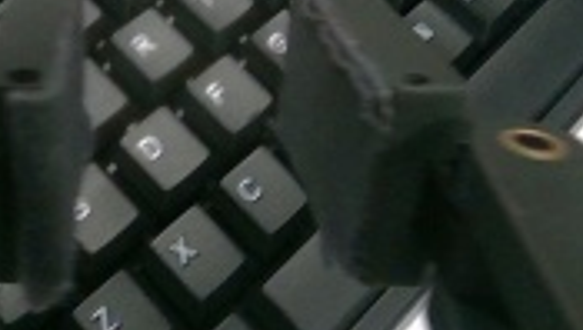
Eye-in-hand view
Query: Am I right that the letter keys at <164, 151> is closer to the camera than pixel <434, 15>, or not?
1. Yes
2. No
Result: 1
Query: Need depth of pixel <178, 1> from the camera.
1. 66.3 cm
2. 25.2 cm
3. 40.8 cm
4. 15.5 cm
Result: 4
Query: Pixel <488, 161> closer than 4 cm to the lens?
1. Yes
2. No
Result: 2
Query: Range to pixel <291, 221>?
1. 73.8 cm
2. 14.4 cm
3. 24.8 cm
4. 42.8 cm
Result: 2
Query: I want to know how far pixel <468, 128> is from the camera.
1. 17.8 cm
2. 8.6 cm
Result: 2
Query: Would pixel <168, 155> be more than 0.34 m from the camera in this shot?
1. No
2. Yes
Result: 1
